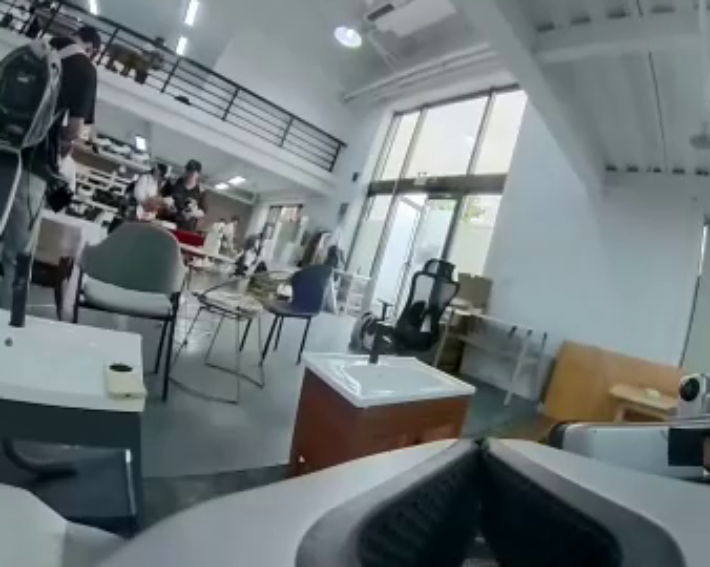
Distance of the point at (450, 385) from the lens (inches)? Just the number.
52.2
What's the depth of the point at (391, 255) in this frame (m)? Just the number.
5.162
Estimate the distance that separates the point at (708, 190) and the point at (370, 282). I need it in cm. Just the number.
477.4
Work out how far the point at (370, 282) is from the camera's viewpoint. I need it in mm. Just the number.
5333
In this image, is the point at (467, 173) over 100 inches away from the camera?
Yes.
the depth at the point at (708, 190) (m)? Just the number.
1.610
